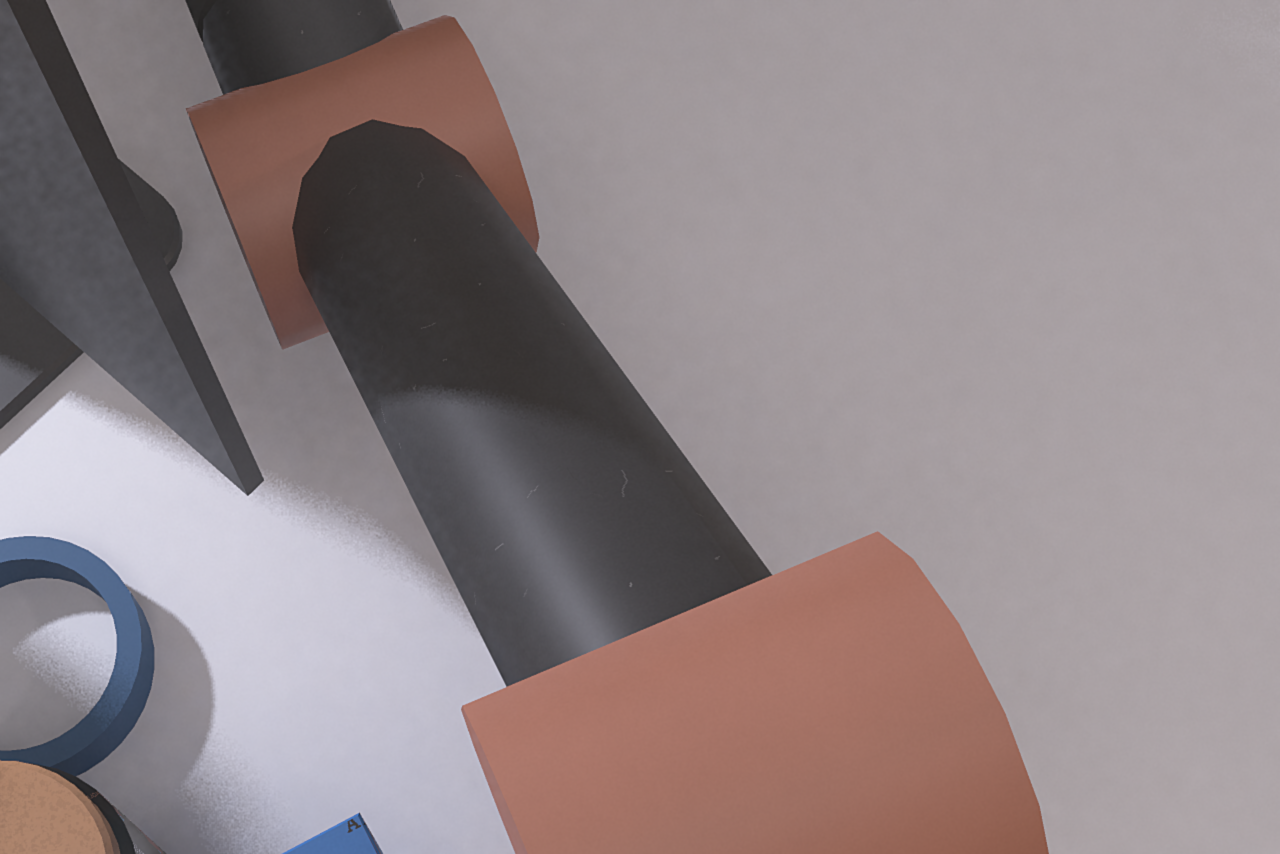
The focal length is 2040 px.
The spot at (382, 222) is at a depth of 0.580 m.
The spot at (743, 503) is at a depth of 0.832 m.
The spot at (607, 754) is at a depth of 0.374 m.
